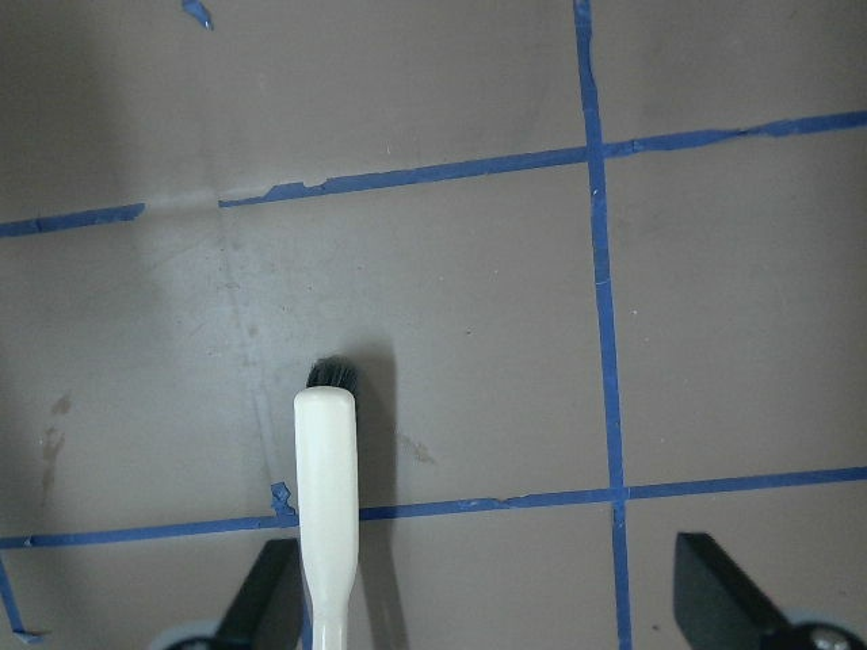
Question: Robot, how far are your fingertips from the brush at (x=327, y=500) in cm? Digits only.
Answer: 26.7

